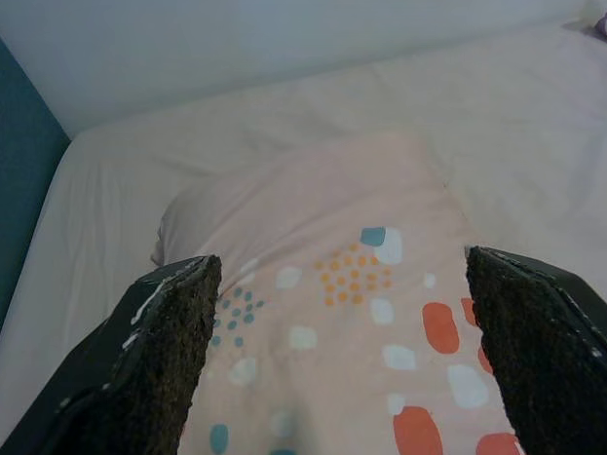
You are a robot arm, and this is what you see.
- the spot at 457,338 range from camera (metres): 0.26
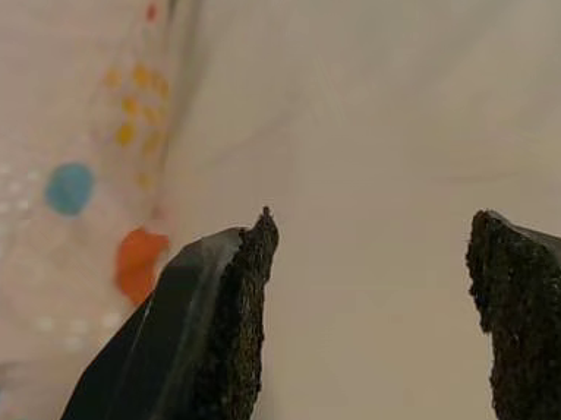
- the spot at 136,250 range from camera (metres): 0.34
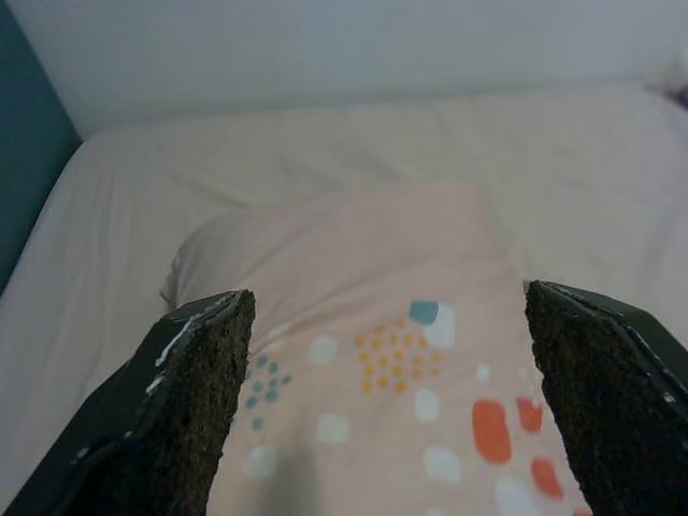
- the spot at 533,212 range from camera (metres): 0.62
